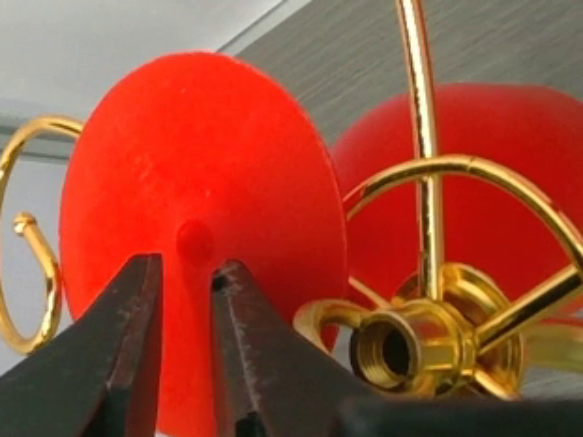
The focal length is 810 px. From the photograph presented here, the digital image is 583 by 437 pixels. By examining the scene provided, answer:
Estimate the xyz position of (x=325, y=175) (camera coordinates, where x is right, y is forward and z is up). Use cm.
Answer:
(0.6, 14.8, 0.8)

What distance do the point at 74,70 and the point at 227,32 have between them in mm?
132

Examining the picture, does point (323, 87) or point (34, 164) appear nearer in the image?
point (323, 87)

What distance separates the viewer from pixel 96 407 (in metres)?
0.078

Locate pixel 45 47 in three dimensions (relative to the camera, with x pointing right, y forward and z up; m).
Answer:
(-0.193, 0.614, 0.134)

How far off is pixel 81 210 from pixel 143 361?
2.88 inches

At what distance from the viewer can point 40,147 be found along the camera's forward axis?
74.4cm

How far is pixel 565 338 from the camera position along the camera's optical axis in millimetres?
138

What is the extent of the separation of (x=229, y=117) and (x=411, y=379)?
0.199 ft

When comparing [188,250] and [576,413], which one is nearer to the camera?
[576,413]

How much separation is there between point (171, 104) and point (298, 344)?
0.075 metres

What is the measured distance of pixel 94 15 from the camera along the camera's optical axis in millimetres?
587

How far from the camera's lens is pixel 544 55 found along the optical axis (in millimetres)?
463

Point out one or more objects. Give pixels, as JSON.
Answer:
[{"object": "red plastic wine glass", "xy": [201, 171]}, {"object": "gold wire rack", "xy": [415, 51]}]

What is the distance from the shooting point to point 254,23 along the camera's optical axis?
2.084 feet

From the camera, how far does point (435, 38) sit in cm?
51.3

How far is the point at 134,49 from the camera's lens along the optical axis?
646mm

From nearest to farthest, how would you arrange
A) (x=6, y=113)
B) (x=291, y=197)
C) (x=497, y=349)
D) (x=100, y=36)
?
1. (x=497, y=349)
2. (x=291, y=197)
3. (x=100, y=36)
4. (x=6, y=113)
